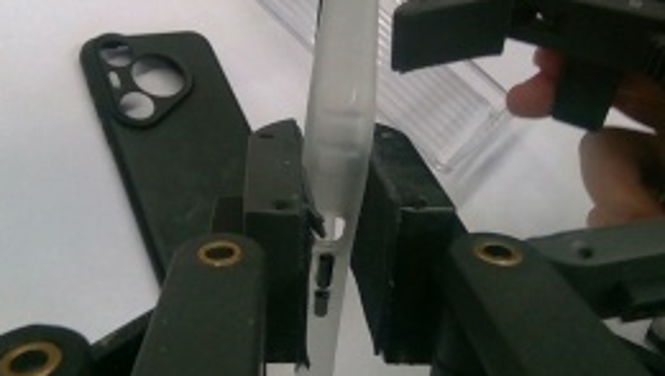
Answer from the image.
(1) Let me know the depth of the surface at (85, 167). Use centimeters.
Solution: About 25.9 centimeters.
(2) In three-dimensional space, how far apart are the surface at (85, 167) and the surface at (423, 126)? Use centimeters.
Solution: About 22.0 centimeters.
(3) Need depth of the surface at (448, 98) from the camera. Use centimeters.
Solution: About 40.9 centimeters.
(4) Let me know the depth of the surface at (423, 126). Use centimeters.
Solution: About 38.1 centimeters.
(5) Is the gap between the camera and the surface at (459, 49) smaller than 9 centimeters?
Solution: No.
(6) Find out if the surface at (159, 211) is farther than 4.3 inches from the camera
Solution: Yes.
